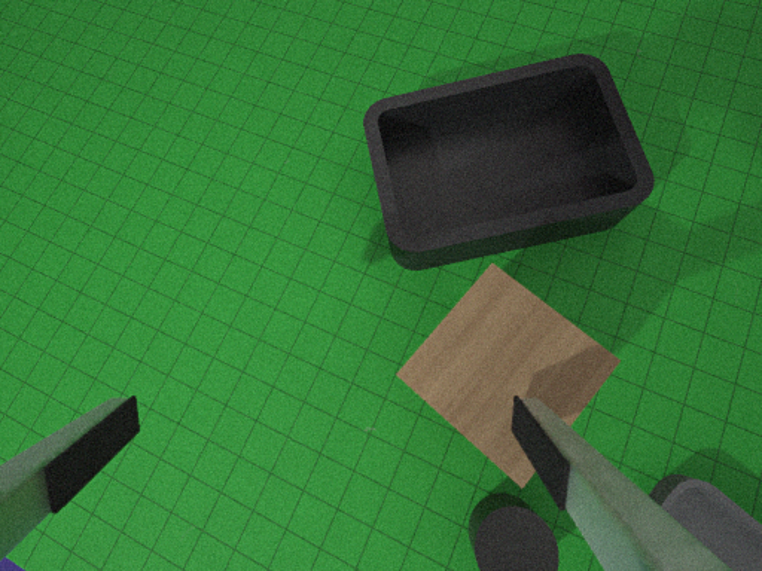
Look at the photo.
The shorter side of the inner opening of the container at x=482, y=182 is 6.1cm.
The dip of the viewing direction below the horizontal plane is 74°.
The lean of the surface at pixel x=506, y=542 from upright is 90°.
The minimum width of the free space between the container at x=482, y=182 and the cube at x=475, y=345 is 1.7cm.
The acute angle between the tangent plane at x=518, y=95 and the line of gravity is 0°.
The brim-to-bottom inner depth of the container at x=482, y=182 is 1.9cm.
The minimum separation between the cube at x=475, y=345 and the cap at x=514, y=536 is 1.1cm.
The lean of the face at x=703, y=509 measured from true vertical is 90°.
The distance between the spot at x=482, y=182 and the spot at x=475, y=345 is 9.0cm.
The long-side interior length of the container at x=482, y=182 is 9.4cm.
